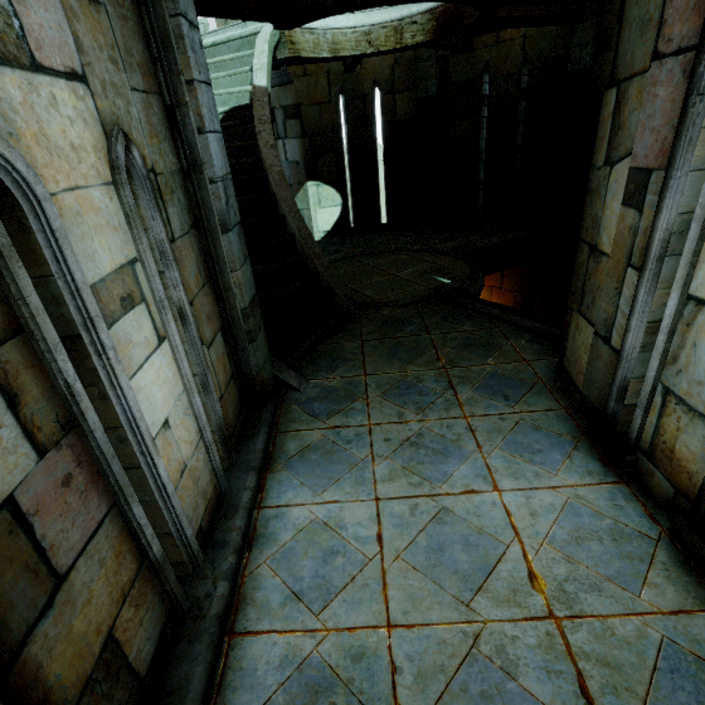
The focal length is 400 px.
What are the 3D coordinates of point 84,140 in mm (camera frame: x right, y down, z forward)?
(-1294, -1023, 1919)

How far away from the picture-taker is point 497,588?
2480 mm

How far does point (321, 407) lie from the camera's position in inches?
170

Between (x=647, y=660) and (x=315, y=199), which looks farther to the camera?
(x=315, y=199)

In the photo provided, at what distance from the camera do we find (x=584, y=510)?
292cm

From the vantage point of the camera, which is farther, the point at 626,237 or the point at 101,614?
the point at 626,237

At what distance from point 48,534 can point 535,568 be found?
2.64 metres

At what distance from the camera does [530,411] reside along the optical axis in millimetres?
3965

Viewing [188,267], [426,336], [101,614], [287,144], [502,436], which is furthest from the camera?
[287,144]

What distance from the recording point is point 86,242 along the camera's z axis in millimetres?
1852

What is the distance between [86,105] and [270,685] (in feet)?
10.3

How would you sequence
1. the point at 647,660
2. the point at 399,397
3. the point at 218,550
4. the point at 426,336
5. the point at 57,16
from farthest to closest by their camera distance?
the point at 426,336 → the point at 399,397 → the point at 218,550 → the point at 647,660 → the point at 57,16

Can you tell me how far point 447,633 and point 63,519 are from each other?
2057 millimetres

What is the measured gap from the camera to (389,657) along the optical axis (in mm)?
2190

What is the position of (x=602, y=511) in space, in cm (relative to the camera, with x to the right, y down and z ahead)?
(177, 113, 290)

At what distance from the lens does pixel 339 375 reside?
4868 millimetres

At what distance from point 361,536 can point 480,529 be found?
836mm

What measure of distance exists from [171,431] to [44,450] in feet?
3.33

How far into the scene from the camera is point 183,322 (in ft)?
9.21

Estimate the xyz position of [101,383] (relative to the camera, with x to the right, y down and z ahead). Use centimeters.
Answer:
(-120, 15, 188)

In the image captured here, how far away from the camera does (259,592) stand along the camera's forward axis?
101 inches

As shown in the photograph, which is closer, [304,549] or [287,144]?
[304,549]

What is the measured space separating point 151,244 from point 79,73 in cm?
90
